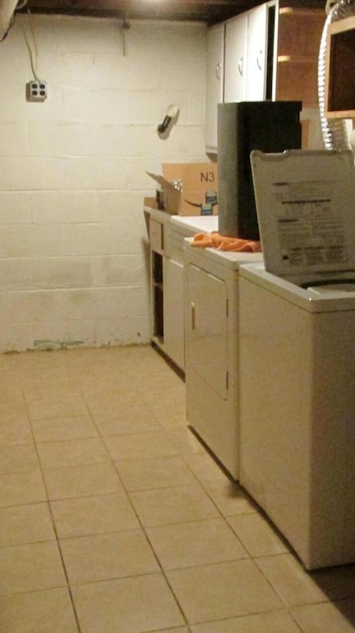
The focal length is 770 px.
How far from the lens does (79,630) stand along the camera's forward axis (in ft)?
7.65

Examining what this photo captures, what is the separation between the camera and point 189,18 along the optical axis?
4.99m

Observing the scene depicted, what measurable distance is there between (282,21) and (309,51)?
0.20 m

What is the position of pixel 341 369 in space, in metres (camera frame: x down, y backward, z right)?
(0.17, -2.46, 0.52)

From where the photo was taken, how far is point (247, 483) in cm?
314

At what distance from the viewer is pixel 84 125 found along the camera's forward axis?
499 cm

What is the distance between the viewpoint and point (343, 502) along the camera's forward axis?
2.56 metres

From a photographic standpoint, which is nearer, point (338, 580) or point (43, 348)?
point (338, 580)

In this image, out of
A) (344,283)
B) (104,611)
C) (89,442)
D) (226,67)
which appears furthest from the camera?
(226,67)

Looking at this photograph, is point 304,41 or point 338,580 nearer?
point 338,580

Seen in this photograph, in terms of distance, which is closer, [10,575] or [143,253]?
[10,575]

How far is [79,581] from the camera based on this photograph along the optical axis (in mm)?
2591

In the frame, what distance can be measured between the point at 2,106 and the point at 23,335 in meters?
1.48

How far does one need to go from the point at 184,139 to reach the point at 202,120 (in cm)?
18

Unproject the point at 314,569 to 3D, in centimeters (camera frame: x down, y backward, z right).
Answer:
(84, -260, 46)

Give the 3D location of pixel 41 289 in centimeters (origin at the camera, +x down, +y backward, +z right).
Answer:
(-18, -514, -90)

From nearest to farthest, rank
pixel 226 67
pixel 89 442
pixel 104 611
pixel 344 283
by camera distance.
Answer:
pixel 104 611, pixel 344 283, pixel 89 442, pixel 226 67

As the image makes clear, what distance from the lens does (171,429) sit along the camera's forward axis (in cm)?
390

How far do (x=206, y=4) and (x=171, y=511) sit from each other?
120 inches

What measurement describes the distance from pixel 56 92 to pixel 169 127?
30.4 inches

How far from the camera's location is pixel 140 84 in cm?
505

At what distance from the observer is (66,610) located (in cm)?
243

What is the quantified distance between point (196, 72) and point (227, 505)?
314 centimetres
